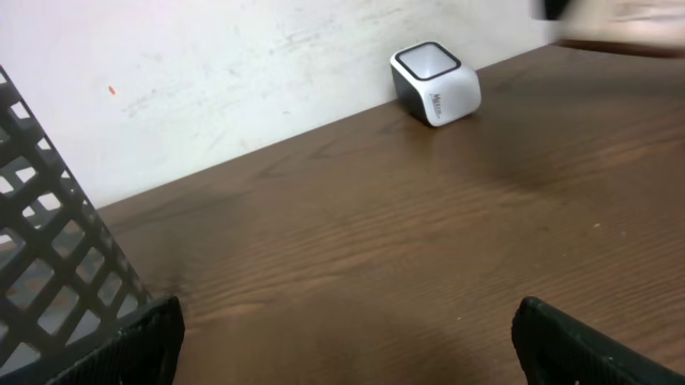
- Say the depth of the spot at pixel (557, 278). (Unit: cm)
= 26.1
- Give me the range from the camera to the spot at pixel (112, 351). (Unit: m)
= 0.071
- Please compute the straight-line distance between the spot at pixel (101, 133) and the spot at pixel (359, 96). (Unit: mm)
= 414
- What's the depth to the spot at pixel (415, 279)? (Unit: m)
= 0.296
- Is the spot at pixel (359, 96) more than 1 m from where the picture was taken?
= nope
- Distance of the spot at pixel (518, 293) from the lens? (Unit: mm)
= 260
